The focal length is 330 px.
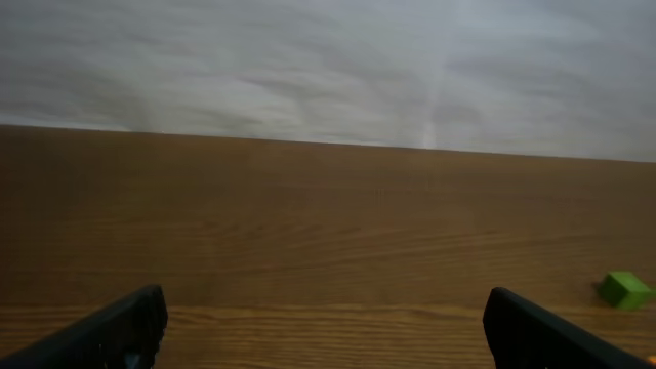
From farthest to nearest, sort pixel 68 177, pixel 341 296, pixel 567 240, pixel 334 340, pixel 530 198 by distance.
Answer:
pixel 530 198 > pixel 68 177 > pixel 567 240 > pixel 341 296 > pixel 334 340

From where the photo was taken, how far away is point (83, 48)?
0.537 meters

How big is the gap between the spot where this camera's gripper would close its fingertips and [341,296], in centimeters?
23.6

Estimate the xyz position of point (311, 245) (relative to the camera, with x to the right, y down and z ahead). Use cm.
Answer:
(-1.1, 6.9, 38.2)

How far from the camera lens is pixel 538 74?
606 mm

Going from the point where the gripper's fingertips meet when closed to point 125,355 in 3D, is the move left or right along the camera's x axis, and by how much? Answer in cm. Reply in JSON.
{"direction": "left", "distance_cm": 4.9}

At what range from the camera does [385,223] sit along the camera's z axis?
0.429 metres

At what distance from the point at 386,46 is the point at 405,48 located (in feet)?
0.108

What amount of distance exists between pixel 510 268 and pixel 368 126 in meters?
0.357

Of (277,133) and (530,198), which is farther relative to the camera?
(277,133)

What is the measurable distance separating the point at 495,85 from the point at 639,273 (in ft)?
1.210

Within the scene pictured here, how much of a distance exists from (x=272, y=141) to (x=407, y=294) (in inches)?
15.59

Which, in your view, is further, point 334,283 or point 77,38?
point 77,38

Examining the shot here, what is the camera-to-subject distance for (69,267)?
324mm

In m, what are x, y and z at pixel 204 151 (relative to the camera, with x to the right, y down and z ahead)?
(-0.200, -0.059, 0.571)

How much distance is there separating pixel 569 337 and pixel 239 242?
0.342 metres

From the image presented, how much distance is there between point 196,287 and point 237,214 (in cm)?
12.2

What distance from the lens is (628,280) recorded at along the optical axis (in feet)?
1.118

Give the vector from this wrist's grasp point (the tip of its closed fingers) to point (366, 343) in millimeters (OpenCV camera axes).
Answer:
(38, 97, 181)

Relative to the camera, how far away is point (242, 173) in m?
0.513

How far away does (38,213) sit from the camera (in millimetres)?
390

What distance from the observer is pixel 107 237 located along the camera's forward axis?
14.37 inches

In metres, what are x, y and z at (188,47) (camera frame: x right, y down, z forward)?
(-0.220, -0.228, 0.548)

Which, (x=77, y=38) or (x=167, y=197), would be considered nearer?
(x=167, y=197)

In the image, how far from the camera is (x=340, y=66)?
0.577m

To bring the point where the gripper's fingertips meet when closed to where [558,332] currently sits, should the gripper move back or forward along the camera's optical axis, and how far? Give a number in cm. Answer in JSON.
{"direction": "back", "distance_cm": 2.8}

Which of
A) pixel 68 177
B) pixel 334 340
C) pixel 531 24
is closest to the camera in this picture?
pixel 334 340
